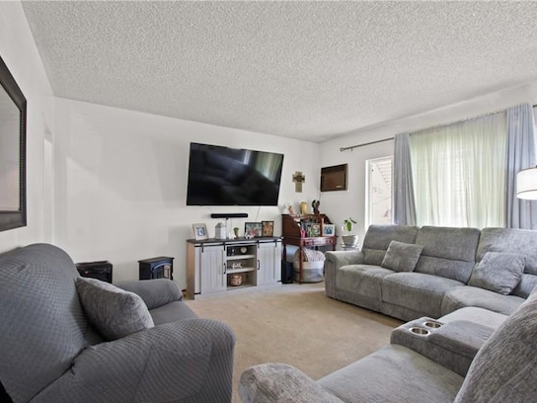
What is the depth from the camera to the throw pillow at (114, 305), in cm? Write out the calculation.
Edge pixels: (89, 277), (111, 341)
Real size across the line of sight ~ 30.4 cm
Size in pixels = sqrt((111 - 89)**2 + (341 - 277)**2) = 68 px
Focal length ~ 310 px
Distance = focal length * real size / size in pixels = 310 * 30.4 / 68 = 138.6 cm
